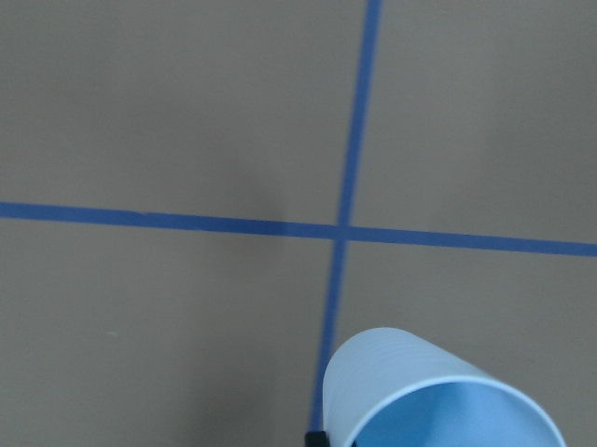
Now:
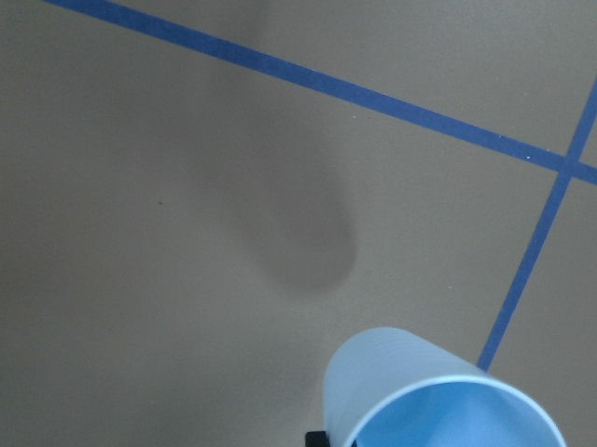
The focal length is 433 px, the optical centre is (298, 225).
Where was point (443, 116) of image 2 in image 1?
out of view
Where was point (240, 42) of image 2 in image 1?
[567, 241]
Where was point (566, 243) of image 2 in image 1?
out of view
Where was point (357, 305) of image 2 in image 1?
out of view
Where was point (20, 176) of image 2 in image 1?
hidden
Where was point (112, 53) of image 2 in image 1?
[485, 269]
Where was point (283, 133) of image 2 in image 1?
out of view
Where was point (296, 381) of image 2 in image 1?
out of view
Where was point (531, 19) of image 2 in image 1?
out of view
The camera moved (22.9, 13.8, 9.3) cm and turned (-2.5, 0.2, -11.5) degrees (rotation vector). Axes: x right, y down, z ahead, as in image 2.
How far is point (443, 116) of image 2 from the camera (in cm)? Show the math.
Same point in image 1: out of view, so can't triangulate
Depth by eye ≈ 25.6 cm
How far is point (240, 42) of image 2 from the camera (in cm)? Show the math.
Same point in image 1: (567, 241)
Lens distortion: small
With the camera's turn undone = (567, 241) rotated by (2.5, -0.2, 11.5) degrees = (557, 275)
Parallax in x = 557 − 240 = 317 px
Pixels from centre = 557 − 298 = 259 px
Depth = (focal length × move right − pixels from centre × move ahead) ÷ parallax = (433 × 22.9 − 259 × 9.3) ÷ 317 = (9915.7 − 2408.7) ÷ 317 = 7507 ÷ 317 = 23.7 cm
